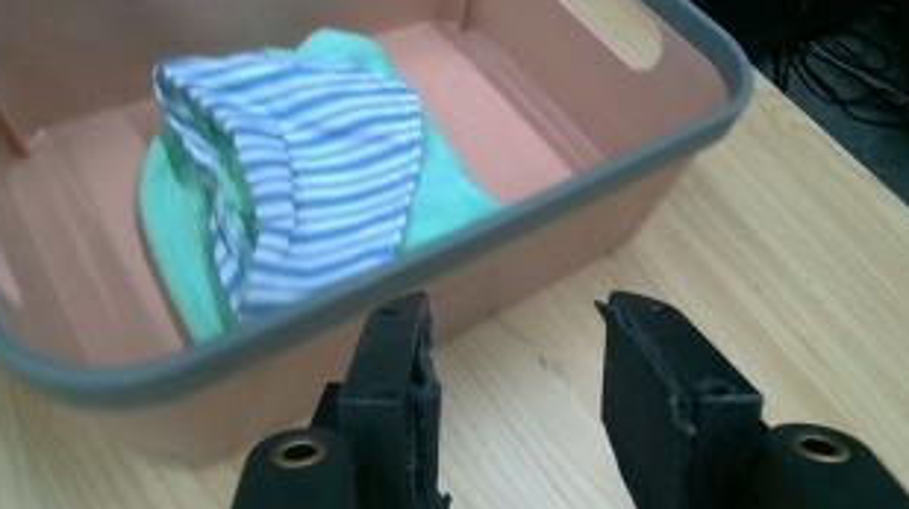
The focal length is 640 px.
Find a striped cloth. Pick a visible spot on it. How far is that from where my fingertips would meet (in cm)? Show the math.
Where the fingertips would meet: pixel (514, 337), depth ≈ 11.2 cm
Striped cloth: pixel (292, 125), depth ≈ 27.2 cm
Ahead = object depth − fingertip depth = 27.2 − 11.2 = 16.0 cm
Right of the fingertips ≈ -8.2 cm
Down from the fingertips ≈ -8.1 cm
Distance = √(ahead² + right² + down²) = √(16.0² + (-8.2)² + (-8.1)²) = 19.7 cm
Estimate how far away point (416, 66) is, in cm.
34.5
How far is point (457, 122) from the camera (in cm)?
32.8
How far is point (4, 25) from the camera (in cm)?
23.9
